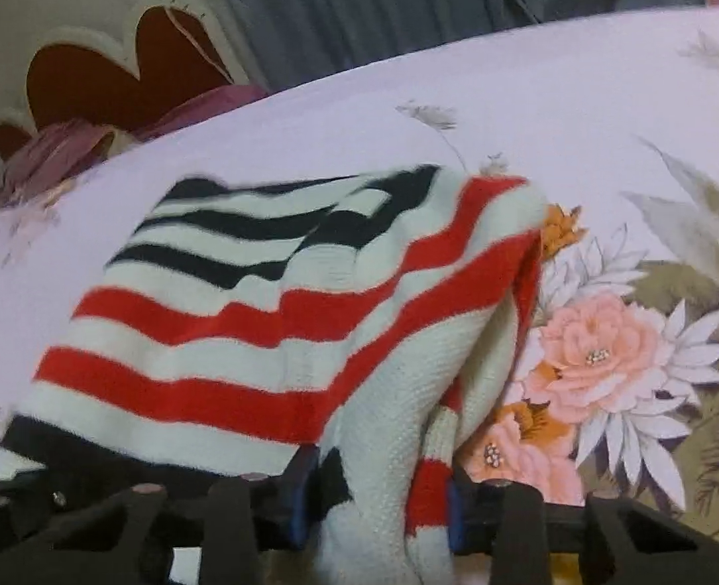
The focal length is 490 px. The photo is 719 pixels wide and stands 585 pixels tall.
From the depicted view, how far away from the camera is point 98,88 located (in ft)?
5.220

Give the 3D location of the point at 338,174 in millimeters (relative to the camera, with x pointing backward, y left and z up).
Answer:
(-313, 13, 76)

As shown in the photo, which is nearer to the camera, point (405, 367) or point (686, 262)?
point (405, 367)

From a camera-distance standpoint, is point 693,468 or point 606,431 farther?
point 606,431

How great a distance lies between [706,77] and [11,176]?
1687 mm

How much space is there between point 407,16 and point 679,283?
1.362 metres

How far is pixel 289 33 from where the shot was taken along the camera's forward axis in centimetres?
136.6

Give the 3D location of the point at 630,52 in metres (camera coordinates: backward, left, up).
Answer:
(-0.301, -0.200, 0.188)

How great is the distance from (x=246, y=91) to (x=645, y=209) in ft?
5.085

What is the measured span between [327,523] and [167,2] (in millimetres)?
1752

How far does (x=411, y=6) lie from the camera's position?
1246 millimetres

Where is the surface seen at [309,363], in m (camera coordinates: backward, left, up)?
(-0.158, 0.016, -0.023)

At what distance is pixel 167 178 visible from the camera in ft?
1.426

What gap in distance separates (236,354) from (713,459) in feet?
0.538

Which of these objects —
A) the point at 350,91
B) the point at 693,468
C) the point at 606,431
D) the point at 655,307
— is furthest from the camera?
the point at 350,91

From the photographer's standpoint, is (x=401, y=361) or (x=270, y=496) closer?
(x=270, y=496)

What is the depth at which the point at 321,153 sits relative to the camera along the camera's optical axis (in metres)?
0.342

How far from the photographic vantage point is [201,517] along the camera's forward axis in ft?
0.249

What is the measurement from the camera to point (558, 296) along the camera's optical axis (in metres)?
0.189

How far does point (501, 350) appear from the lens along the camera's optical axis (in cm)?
15.5

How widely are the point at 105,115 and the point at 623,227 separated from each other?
195.6cm

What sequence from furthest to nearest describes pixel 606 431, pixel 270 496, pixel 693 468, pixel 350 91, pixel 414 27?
pixel 414 27 → pixel 350 91 → pixel 606 431 → pixel 693 468 → pixel 270 496

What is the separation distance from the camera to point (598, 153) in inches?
9.34
